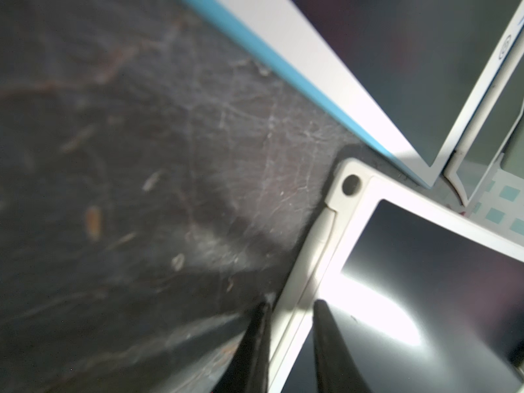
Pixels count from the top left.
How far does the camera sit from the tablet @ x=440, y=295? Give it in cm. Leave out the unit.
12.1
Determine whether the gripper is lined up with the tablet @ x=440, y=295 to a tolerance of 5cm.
no
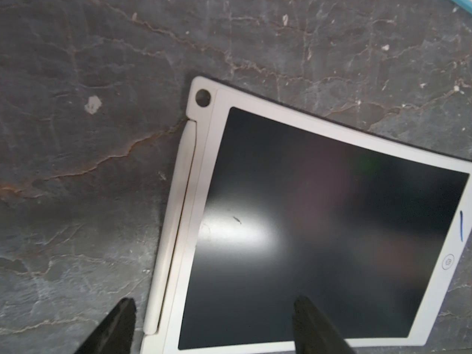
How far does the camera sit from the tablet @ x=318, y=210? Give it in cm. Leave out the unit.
16.5
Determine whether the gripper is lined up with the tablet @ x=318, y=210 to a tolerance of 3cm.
no
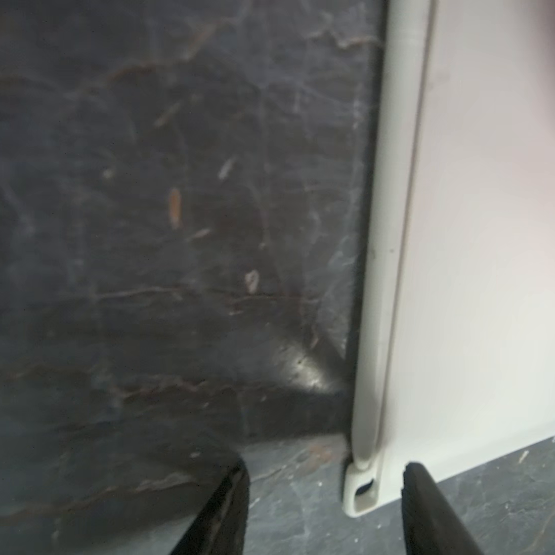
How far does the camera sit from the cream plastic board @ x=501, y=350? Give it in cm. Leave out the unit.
11.2
